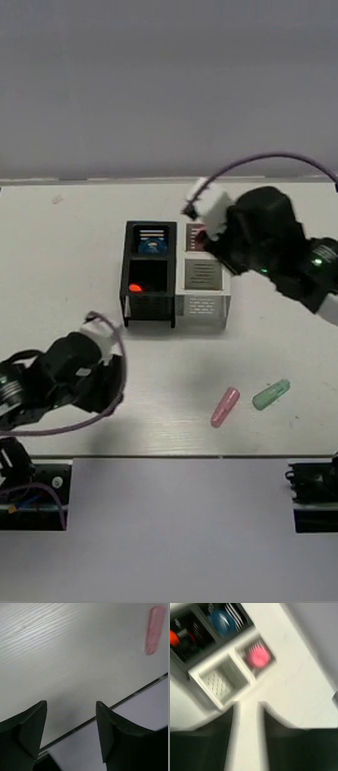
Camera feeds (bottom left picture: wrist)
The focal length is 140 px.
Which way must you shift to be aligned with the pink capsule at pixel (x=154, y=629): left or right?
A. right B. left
A. right
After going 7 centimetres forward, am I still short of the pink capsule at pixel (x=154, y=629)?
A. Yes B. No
A. Yes
